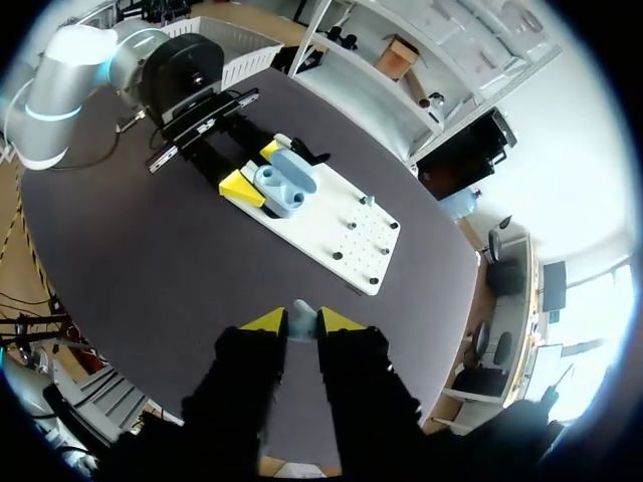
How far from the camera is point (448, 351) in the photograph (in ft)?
1.27

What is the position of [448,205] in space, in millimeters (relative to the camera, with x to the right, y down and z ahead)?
(1217, -251, 1556)

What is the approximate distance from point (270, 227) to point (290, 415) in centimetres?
29.9

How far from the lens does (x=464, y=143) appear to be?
111.3 cm

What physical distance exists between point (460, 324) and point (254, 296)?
1.743 ft

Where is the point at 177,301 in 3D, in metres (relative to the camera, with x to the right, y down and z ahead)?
(-0.174, 0.090, 0.233)

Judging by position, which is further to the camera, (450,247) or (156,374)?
(450,247)

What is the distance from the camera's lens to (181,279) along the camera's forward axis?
0.24 m

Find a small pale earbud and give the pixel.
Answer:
(302,317)

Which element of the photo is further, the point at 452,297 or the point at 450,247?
the point at 450,247

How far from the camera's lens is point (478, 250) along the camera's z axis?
187.5cm

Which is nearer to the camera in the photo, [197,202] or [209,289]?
[209,289]

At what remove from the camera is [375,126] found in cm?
143.9

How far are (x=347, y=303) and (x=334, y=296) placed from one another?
2.7cm

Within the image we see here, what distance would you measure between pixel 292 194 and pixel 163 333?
0.25m

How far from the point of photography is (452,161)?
127.8cm

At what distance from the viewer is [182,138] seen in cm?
14.8

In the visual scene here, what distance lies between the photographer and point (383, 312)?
34.4 centimetres
